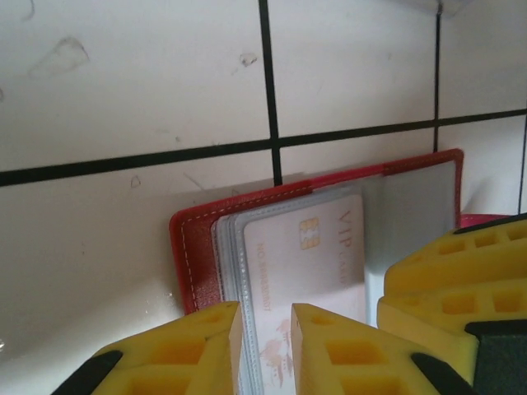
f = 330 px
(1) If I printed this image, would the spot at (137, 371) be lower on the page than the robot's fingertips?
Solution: Yes.
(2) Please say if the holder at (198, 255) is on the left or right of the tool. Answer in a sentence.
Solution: Aligning the TCP with the holder at (198, 255) requires a shift to the left.
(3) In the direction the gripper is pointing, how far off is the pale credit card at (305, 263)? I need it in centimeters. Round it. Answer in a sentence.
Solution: The axial distance from the jaws to the pale credit card at (305, 263) is 3 centimeters.
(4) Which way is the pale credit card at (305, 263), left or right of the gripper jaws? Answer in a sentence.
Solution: With respect to the fingers, the pale credit card at (305, 263) is located on the right.
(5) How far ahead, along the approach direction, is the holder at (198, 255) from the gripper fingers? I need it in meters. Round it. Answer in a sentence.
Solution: Along the tool axis, the holder at (198, 255) sits beyond the tool tip by 0.02 meters.
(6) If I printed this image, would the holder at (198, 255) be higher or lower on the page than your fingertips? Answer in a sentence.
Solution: The holder at (198, 255) is higher in the image.
